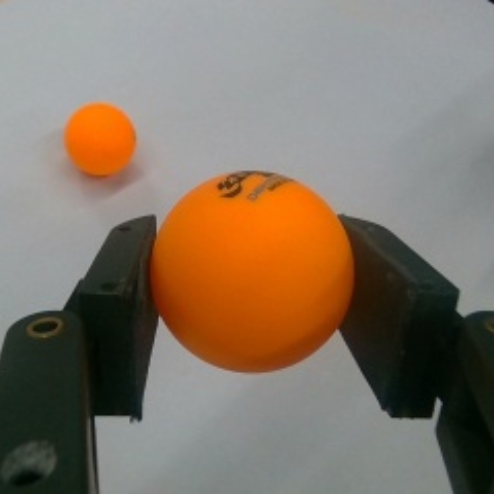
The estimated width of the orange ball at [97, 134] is 3.8 cm.
